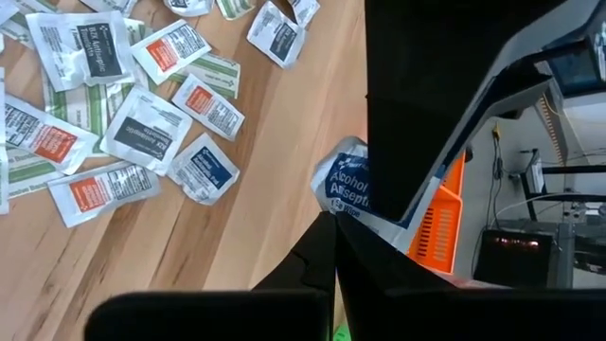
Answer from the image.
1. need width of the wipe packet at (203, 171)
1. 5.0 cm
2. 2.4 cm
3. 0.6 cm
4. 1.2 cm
1
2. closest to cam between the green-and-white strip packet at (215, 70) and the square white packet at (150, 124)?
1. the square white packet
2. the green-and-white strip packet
1
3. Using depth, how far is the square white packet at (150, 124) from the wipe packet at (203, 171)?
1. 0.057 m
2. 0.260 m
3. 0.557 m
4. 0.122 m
1
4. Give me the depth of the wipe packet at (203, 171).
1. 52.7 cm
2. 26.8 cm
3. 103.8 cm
2
